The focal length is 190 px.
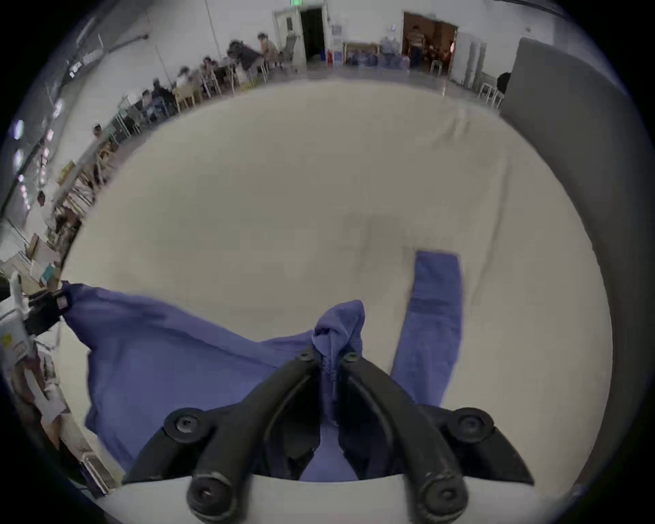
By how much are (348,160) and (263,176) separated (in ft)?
0.451

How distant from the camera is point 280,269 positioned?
20.5 centimetres

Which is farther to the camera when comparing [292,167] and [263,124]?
[263,124]

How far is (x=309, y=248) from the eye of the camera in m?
0.214

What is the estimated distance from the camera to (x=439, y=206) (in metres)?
0.229

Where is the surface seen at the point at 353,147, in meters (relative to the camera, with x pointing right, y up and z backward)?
(0.046, 0.200, -0.298)

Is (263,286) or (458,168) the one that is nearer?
(263,286)

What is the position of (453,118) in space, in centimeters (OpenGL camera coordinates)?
(36.3, 41.4, -37.9)

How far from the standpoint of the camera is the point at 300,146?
31.1 cm

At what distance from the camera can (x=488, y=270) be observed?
0.184 metres

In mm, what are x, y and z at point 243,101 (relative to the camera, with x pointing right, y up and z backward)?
(-339, 653, -557)

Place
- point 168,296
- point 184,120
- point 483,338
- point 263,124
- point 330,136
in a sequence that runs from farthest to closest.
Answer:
point 184,120, point 263,124, point 330,136, point 168,296, point 483,338

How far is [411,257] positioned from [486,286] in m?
0.104

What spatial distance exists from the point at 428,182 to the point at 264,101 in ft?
2.083

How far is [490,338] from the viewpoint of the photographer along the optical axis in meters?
0.150

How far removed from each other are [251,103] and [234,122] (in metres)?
0.200

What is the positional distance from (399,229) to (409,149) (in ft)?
0.627

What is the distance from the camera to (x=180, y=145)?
1.404 feet

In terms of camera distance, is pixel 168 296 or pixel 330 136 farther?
pixel 330 136

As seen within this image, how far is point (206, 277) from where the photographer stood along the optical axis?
0.208 metres

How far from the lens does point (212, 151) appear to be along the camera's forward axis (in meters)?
0.355

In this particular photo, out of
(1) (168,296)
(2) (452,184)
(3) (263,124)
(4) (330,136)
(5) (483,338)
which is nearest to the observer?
(5) (483,338)

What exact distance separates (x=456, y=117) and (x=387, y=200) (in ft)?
1.621
